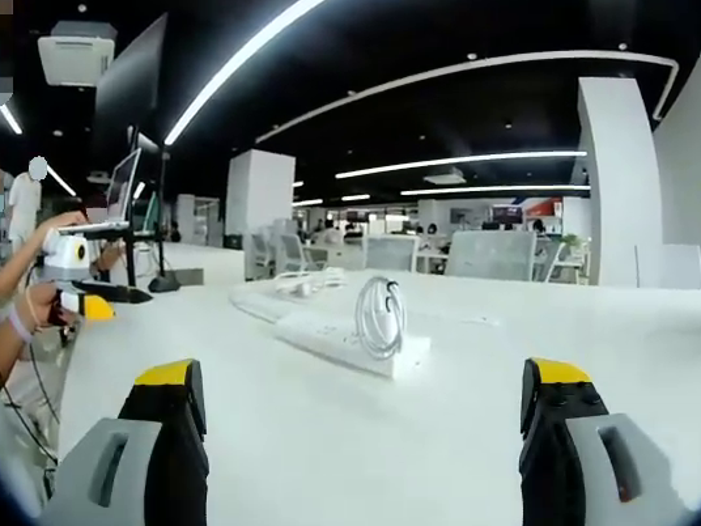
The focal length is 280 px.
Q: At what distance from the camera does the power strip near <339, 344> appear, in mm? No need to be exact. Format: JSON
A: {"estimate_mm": 307}
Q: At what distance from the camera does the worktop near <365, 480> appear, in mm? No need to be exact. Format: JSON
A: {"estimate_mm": 129}
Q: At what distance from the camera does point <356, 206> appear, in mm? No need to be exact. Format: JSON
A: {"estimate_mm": 4784}
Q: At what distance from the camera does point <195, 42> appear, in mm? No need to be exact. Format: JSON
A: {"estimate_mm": 1766}
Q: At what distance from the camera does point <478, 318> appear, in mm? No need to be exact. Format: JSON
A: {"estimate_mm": 468}
